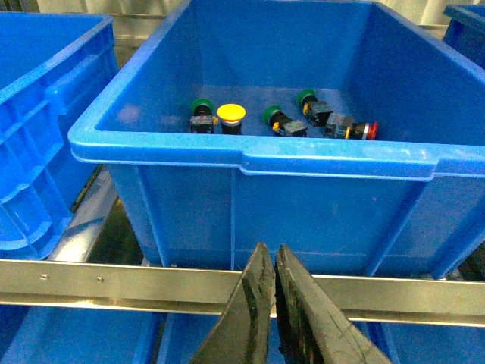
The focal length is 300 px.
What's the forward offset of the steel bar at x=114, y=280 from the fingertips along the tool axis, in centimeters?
13cm
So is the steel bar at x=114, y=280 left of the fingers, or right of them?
Left
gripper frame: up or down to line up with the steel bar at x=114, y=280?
Down
